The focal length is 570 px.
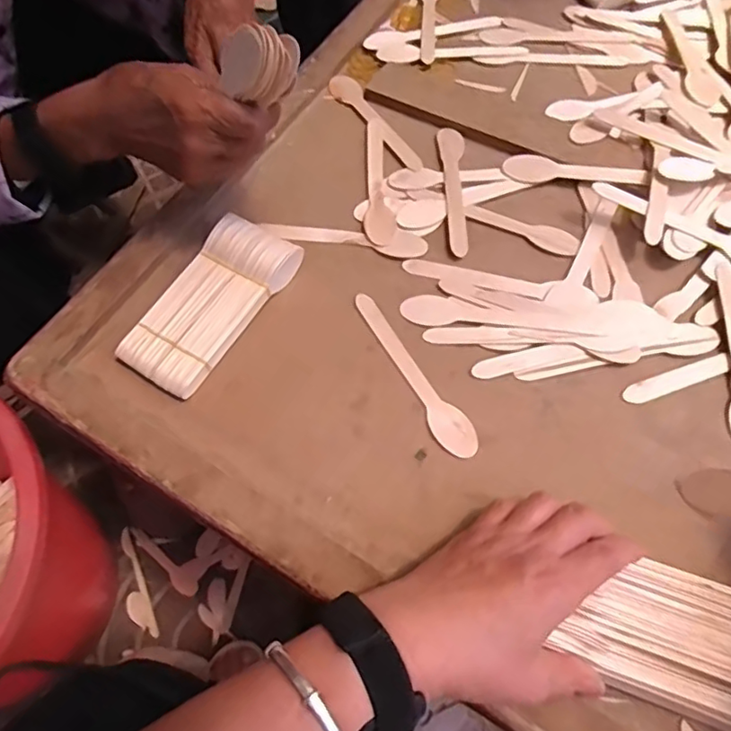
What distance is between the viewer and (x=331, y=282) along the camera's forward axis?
0.484m

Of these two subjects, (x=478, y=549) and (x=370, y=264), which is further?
(x=370, y=264)

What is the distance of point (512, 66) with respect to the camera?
62.9 cm

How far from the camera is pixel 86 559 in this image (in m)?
0.807

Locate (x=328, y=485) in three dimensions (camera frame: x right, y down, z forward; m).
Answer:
(-0.027, 0.084, 0.397)

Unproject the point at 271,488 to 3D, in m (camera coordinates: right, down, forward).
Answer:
(-0.065, 0.085, 0.387)

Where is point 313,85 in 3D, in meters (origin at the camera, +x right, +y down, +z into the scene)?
(-0.055, -0.289, 0.595)

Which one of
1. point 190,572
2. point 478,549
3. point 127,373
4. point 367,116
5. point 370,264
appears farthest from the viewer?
point 190,572

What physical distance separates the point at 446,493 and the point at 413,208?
260mm

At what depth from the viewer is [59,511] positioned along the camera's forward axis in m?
0.791

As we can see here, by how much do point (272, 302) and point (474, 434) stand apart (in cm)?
19.3

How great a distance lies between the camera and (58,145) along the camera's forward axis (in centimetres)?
41.2

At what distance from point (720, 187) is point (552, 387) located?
0.241 m

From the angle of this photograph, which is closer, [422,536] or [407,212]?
[422,536]

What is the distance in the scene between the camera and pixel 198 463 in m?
0.392

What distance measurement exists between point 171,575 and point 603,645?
640 millimetres

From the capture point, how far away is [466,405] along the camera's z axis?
0.431 m

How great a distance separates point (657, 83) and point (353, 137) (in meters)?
0.305

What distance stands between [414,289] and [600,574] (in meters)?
0.255

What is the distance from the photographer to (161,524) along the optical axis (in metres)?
0.837

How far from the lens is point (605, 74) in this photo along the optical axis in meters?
0.619

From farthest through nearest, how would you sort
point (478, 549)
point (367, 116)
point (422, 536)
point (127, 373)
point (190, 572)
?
1. point (190, 572)
2. point (367, 116)
3. point (127, 373)
4. point (422, 536)
5. point (478, 549)

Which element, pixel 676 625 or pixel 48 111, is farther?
pixel 48 111
